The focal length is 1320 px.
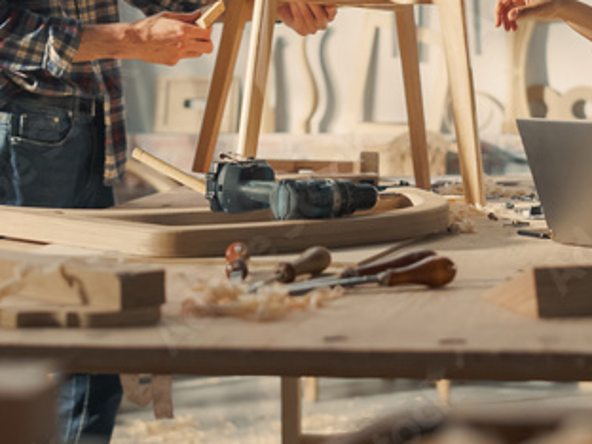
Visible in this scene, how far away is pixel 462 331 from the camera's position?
4.89 ft

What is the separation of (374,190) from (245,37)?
10.8 feet

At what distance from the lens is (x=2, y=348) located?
1483 millimetres

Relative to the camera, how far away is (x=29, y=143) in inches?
105

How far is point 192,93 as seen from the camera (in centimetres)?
558

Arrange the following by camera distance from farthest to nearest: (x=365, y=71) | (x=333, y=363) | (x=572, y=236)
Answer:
1. (x=365, y=71)
2. (x=572, y=236)
3. (x=333, y=363)

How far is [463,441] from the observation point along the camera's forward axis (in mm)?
840

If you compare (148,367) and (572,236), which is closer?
(148,367)

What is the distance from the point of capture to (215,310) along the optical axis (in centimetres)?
161

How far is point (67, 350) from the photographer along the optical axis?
1.50 m

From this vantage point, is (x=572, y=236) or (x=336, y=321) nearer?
(x=336, y=321)

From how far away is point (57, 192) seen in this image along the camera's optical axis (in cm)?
271

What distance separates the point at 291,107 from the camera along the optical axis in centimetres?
547

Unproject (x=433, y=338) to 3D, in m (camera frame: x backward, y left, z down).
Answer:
(-1.45, -0.15, 0.13)

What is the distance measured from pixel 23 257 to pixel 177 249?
0.35m

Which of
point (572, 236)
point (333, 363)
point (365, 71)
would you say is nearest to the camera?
point (333, 363)

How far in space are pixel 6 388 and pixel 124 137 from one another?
2059mm

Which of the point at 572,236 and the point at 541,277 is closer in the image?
the point at 541,277

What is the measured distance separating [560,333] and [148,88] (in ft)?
14.4

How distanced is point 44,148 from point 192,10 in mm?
671

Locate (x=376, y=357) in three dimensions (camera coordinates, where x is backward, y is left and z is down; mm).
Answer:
(-1421, -88, 145)

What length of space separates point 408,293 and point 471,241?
0.49 m

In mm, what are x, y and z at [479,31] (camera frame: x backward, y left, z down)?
(-5257, -741, -772)
